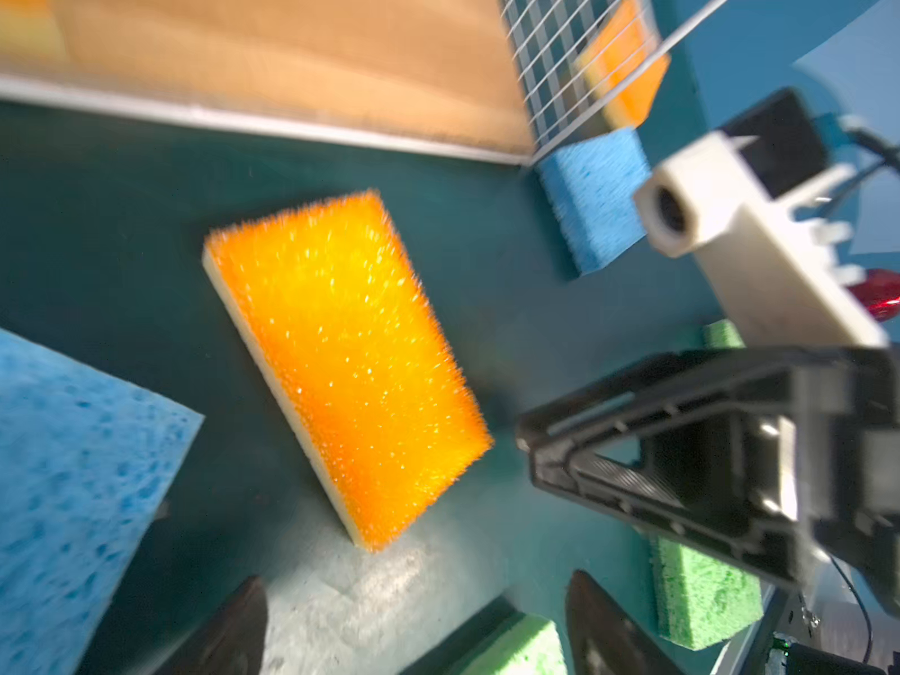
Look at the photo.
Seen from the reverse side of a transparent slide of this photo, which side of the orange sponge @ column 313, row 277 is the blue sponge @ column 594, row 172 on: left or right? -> left
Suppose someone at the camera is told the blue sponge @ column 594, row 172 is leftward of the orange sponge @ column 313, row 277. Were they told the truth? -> no
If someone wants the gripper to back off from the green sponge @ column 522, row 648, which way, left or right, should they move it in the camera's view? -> left
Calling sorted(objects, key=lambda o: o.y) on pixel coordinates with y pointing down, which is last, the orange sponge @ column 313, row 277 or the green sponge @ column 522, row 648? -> the green sponge
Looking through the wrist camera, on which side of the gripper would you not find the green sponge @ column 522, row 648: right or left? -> left
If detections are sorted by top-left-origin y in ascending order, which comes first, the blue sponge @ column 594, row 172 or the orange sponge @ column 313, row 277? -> the blue sponge
